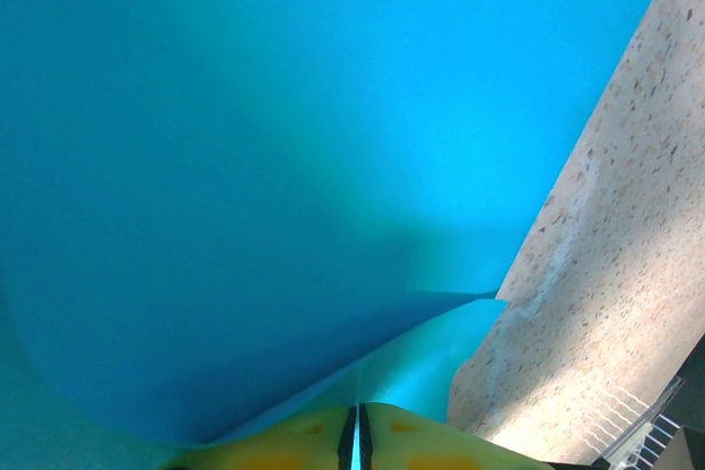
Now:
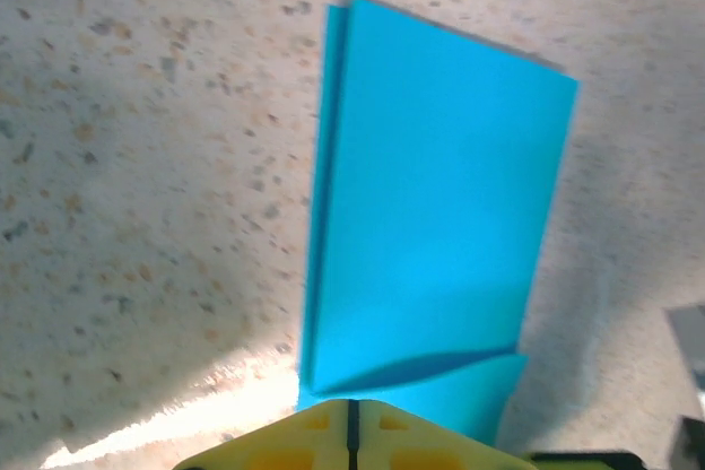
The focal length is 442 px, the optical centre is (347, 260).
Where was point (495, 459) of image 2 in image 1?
on the gripper
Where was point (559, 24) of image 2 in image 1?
out of view
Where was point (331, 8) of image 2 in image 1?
out of view
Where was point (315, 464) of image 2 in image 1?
on the gripper
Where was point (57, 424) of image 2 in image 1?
out of view
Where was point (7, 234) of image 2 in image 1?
out of view
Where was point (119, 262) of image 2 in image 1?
out of view
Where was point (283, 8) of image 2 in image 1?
out of view
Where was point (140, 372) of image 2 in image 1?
out of view
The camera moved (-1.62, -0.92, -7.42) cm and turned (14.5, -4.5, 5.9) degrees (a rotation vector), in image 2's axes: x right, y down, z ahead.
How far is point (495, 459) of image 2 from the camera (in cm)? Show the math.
In image 1: it moves with the camera, so can't triangulate
Depth ≈ 6.6 cm
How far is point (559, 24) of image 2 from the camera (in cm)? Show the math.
In image 1: out of view, so can't triangulate
Depth ≈ 14.7 cm
